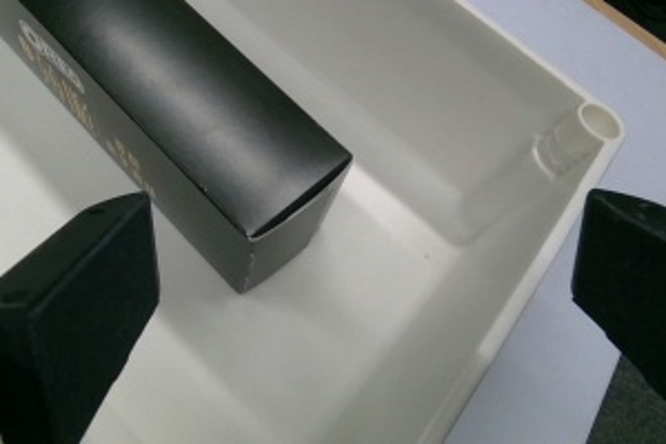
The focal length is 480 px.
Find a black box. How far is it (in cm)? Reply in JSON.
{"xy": [234, 160], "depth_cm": 15.4}
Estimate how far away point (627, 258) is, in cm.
7.9
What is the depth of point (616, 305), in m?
0.082
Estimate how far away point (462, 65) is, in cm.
20.1
